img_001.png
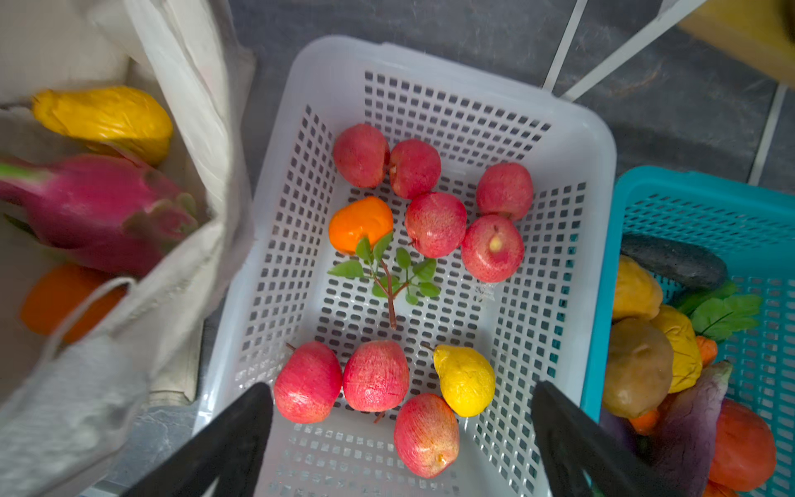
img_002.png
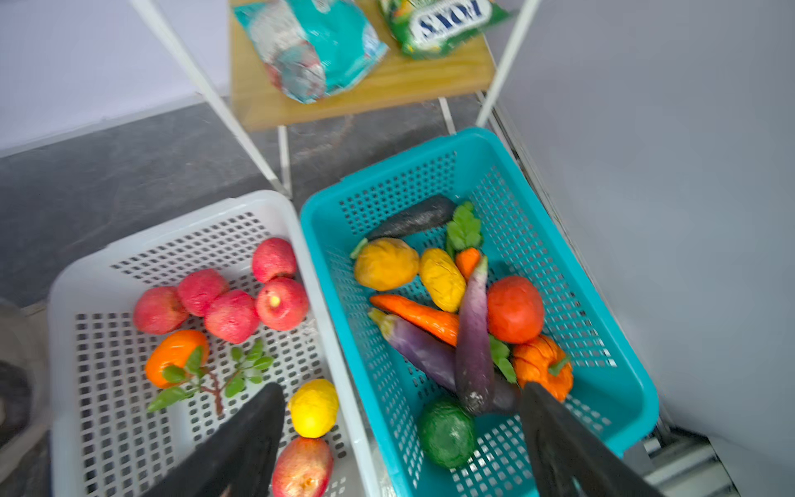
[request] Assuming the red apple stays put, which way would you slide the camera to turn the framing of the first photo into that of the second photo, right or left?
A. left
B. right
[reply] B
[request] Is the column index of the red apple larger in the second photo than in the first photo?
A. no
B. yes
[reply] A
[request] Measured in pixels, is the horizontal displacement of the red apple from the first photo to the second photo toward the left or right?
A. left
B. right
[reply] A
